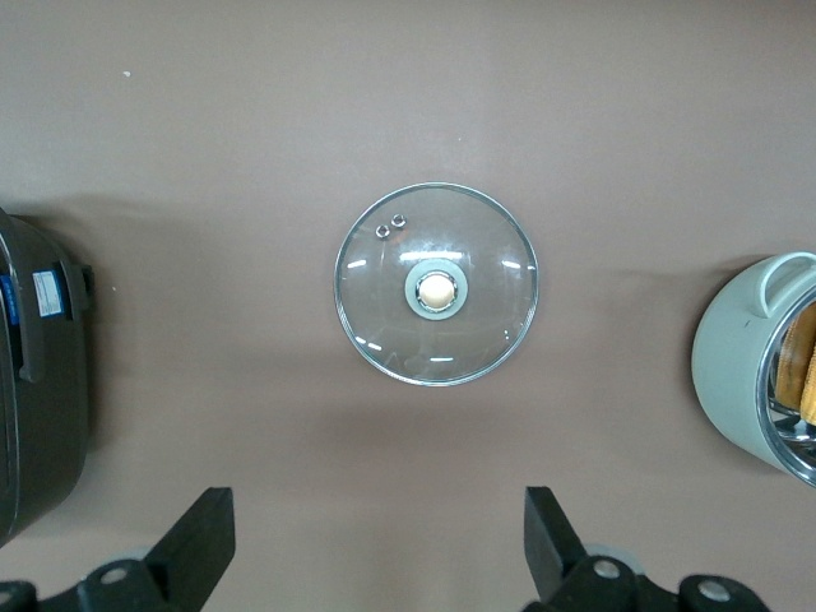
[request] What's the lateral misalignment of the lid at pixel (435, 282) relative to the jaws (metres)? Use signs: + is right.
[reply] 0.037
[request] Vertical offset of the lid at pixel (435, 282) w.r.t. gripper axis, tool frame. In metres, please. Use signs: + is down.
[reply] -0.060
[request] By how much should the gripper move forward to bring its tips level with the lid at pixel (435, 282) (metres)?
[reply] 0.414
